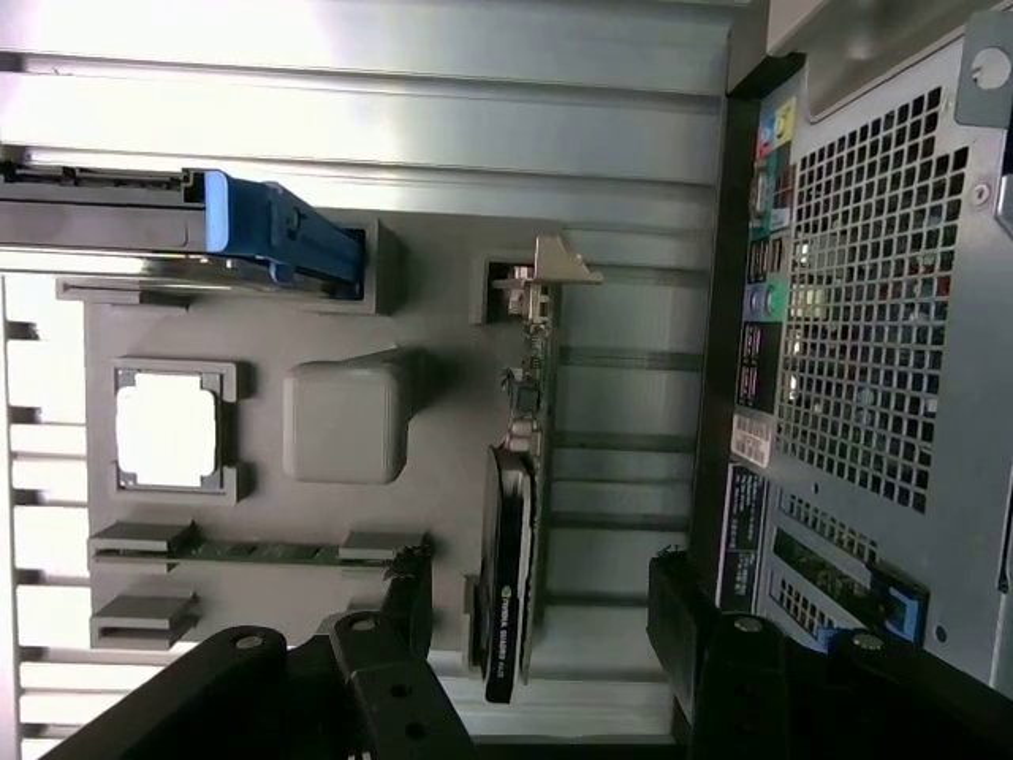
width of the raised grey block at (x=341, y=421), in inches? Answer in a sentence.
A grasp on the raised grey block at (x=341, y=421) requires a jaw opening of about 1.2 inches.

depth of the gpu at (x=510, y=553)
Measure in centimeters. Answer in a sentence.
The distance from the camera to the gpu at (x=510, y=553) is 22.2 centimeters.

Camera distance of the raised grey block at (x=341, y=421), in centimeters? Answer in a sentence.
The distance from the camera to the raised grey block at (x=341, y=421) is 15.0 centimeters.

